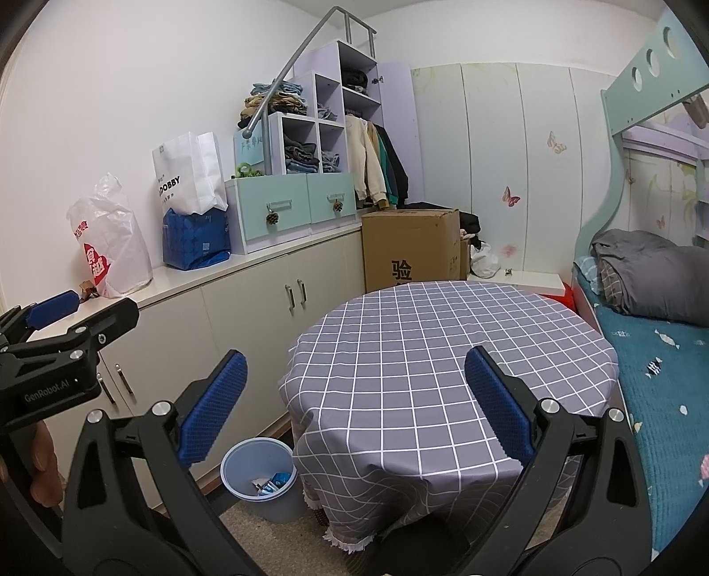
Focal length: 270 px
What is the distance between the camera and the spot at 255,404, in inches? Around 37.0 inches.
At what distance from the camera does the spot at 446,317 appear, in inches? Around 20.6 inches.
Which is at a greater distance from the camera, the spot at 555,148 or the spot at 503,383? The spot at 555,148.
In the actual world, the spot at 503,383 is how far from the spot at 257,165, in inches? Around 50.1 inches.
